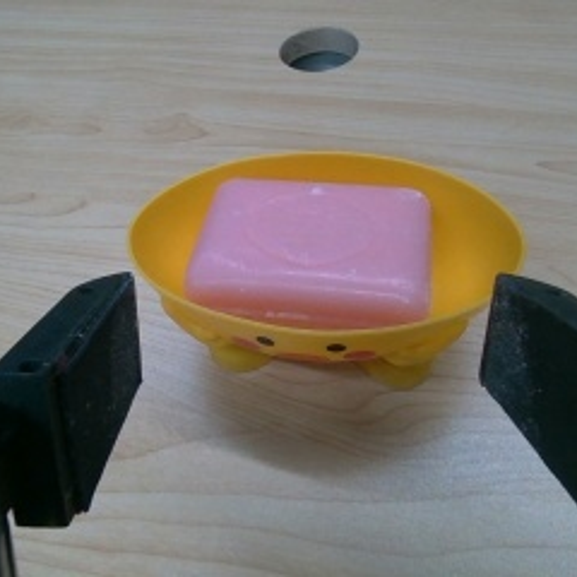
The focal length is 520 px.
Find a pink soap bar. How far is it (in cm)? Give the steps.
Location: (313, 248)
Endpoints: (195, 247), (428, 262)
Apparent size = sqrt((428 - 195)^2 + (262 - 247)^2) = 233 px
True size: about 7.4 cm
Depth = focal length * true size / apparent size = 520 * 7.4 / 233 = 16.5 cm
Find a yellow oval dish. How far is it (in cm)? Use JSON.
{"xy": [477, 232], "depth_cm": 17.3}
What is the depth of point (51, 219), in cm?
27.1
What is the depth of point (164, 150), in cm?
29.1
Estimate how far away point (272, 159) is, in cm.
19.3
